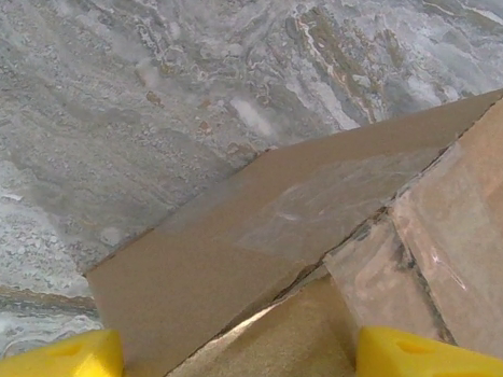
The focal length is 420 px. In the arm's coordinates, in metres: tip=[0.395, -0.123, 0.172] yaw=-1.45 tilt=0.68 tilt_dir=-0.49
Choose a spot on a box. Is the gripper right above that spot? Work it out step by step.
Box: at (423, 223)
Going straight down, the gripper lands at: (237, 351)
Gap right in the picture ~ 0.044 m
Gap up in the picture ~ 0.028 m
Picture right, in the arm's axes = (cos(yaw), sin(yaw)) = (cos(-1.45), sin(-1.45)) = (0.121, -0.993)
Picture up, in the arm's axes = (-sin(yaw), cos(yaw)) = (0.993, 0.121)
Move = gap right * picture right + gap up * picture up = 0.044 * (0.121, -0.993) + 0.028 * (0.993, 0.121) = (0.033, -0.040) m
Target = tip + move = (0.395, -0.123) + (0.033, -0.040) = (0.428, -0.163) m
Distance to move = sqrt(0.033**2 + (-0.040)**2) = 0.052 m
Lined up (within 0.02 m)? 0.052 >= 0.02, so no
